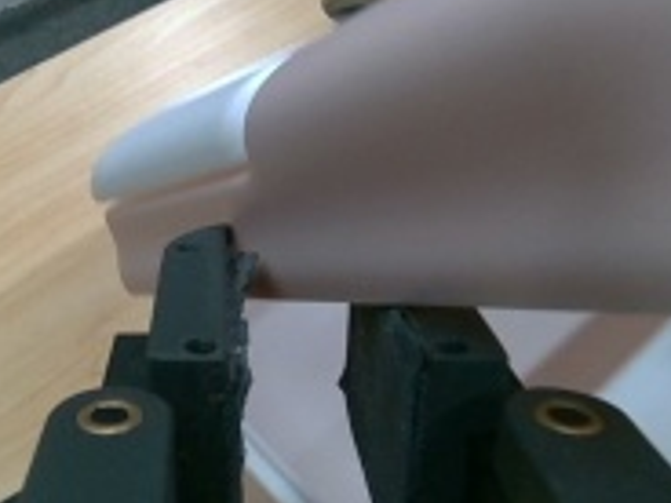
depth of the lid at (621, 85)
Use mm. A rough figure will do. 66 mm
Please tell me the depth of the spot at (669, 205) as seen from the camera. Use mm. A rough figure will do. 67 mm
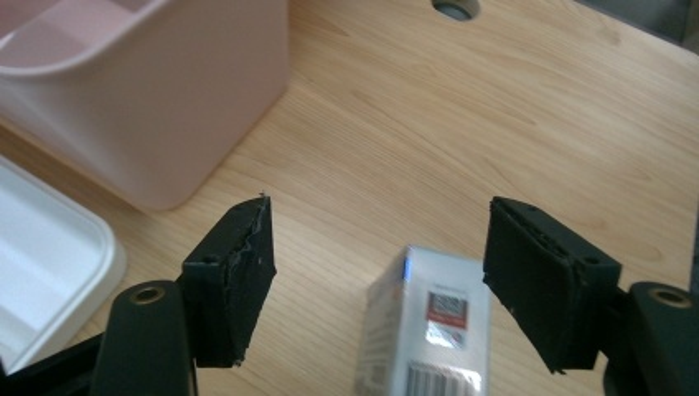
depth of the carton at (429, 330)
Use mm. A rough figure will do. 132 mm
Please tell me the depth of the spot at (520, 243) as seen from the camera. Use mm. A rough figure will do. 84 mm
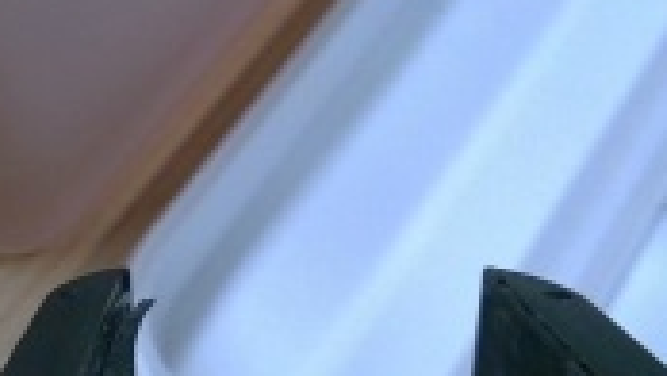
depth of the spot at (454, 82)
Use mm. A rough figure will do. 219 mm
Please tell me the depth of the spot at (442, 24) as seen from the camera. Use mm. A rough figure will do. 227 mm
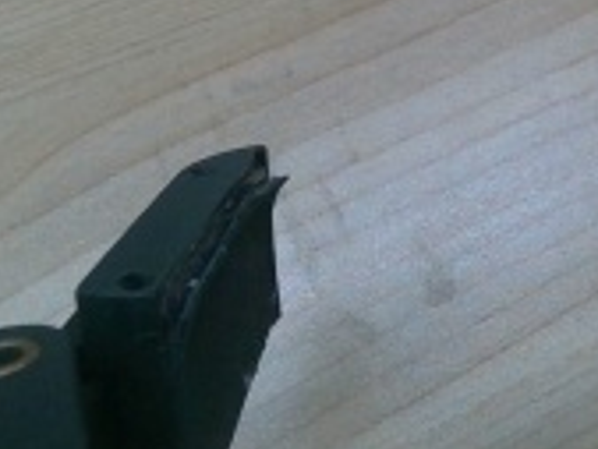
depth of the spot at (33, 433)
Use mm. A rough figure will do. 63 mm
Please tell me the depth of the spot at (458, 298) as seen from the camera. Use mm. A rough figure will do. 143 mm
